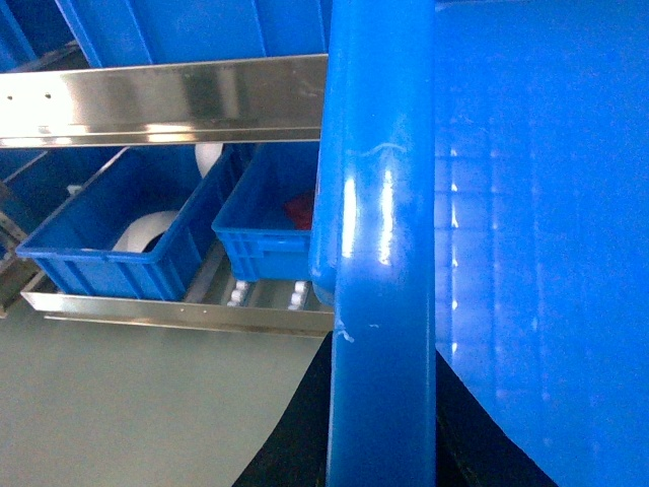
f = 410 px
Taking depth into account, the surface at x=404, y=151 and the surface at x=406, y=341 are 0.033 m apart.
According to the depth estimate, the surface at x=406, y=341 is 0.066 m from the camera.
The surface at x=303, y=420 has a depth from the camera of 0.071 m.
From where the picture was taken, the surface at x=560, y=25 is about 0.241 m away.
